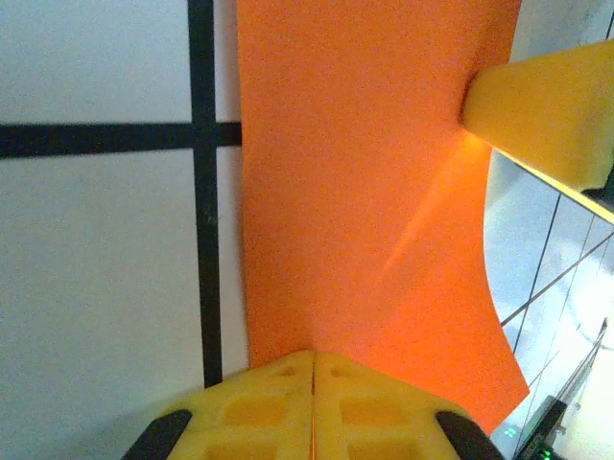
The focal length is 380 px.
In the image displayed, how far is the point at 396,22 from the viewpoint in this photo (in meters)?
0.079

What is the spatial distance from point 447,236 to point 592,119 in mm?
51

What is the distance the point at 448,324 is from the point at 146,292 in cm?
11.5

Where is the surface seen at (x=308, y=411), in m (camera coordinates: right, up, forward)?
(0.001, -0.030, 0.064)

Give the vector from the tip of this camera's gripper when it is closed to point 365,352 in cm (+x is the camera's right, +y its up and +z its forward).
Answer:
(1.6, -0.1, 1.6)

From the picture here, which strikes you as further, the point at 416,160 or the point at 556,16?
the point at 556,16

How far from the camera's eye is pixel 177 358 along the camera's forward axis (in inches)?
2.69

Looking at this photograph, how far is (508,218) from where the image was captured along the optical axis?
0.158 m

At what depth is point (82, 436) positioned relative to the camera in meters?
0.060

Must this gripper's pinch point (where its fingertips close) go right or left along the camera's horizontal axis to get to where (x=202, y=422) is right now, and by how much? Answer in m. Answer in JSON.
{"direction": "left", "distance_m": 0.018}

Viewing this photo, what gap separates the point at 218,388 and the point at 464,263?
0.325 feet

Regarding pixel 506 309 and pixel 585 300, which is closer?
pixel 506 309

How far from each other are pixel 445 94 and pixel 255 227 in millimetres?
64

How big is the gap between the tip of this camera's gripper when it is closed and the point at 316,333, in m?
0.009

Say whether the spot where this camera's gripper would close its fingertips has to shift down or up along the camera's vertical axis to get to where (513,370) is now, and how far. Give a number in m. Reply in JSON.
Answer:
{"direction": "down", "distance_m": 0.040}

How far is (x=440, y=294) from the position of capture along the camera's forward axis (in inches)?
5.14

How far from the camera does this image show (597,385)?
610 millimetres

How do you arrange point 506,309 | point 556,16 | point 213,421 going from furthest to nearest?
point 506,309
point 556,16
point 213,421

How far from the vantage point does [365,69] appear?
77 millimetres

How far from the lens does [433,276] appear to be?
12.4cm

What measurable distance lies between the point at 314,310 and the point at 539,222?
0.153m

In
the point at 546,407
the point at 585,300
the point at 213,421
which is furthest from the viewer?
the point at 546,407

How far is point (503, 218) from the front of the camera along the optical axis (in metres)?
0.153

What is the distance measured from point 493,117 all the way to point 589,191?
0.029 meters

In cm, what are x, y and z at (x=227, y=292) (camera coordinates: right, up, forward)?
(-1.5, -1.1, 7.1)

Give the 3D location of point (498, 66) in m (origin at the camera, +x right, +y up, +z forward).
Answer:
(0.050, 0.043, 0.098)
